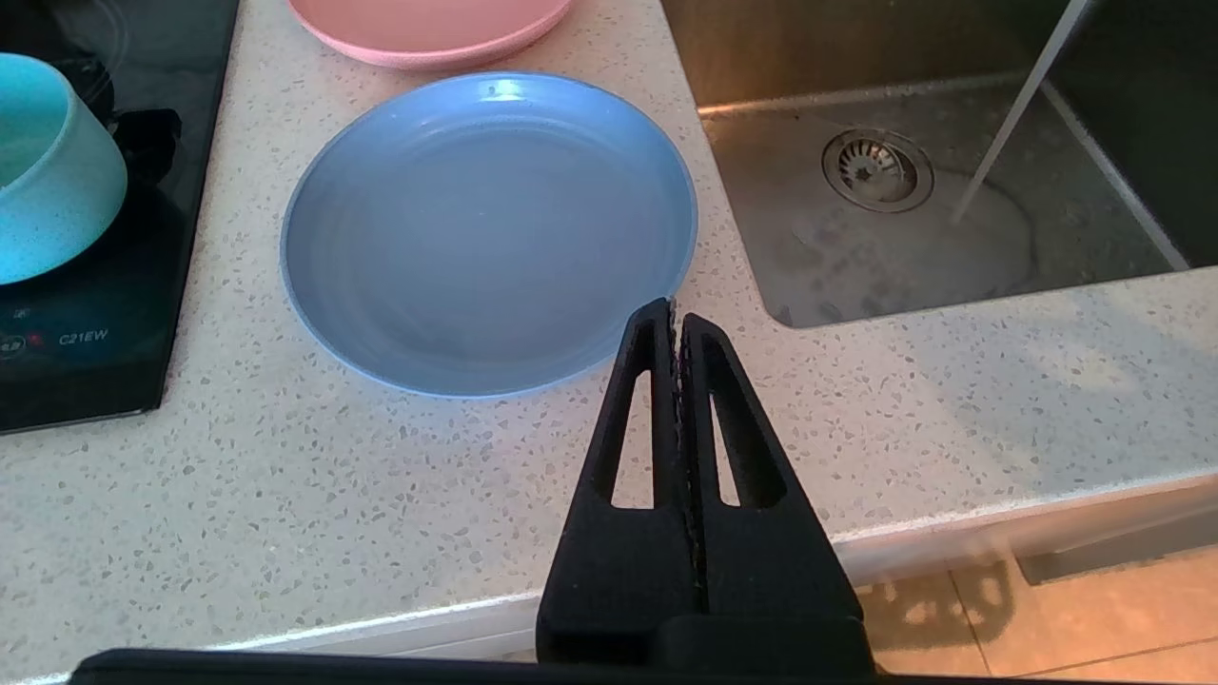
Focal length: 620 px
If the pink plate at pixel <403, 34> marks the destination, how far should the blue plate at pixel <492, 217> travel left/right, up/down and forward/back as the camera sees it?

7.0 centimetres left / 13.0 centimetres up / 6.8 centimetres forward

For the blue plate at pixel <492, 217>, the stationary target, which direction must the small teal bowl at pixel <61, 158> be moved horizontally in the image?

right

Down or up in the picture: which way must the pink plate at pixel <403, 34> go to end up at the small teal bowl at pixel <61, 158>?

down

Would the blue plate at pixel <492, 217> be too wide for fingers opened to 10 centimetres? Yes or no?

yes

does moving the small teal bowl at pixel <61, 158> to the pink plate at pixel <403, 34> mean bringing it closer to the camera or farther from the camera?

farther

